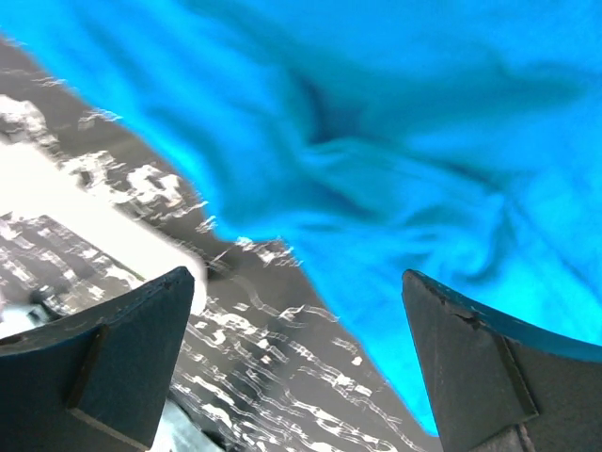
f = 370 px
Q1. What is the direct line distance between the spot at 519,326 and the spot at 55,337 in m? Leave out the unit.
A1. 0.104

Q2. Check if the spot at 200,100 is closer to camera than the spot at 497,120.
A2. no

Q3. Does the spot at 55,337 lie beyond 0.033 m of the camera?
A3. yes

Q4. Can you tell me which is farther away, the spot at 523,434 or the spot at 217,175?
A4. spot at 217,175

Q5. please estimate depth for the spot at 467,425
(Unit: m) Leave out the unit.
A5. 0.092

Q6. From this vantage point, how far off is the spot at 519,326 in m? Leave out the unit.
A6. 0.088

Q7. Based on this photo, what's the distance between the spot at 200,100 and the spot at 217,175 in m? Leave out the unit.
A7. 0.038

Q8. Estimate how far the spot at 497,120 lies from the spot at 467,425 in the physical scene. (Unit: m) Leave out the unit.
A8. 0.100

